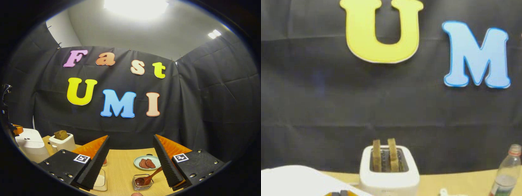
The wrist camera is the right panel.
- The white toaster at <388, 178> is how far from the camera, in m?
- 0.398 metres
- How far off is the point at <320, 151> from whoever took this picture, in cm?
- 79.2 centimetres
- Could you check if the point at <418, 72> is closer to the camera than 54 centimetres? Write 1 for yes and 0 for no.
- 0
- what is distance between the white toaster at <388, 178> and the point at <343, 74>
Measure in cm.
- 51.5 centimetres
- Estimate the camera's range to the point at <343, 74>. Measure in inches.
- 30.5 inches
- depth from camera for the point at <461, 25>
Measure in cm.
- 82.2 centimetres
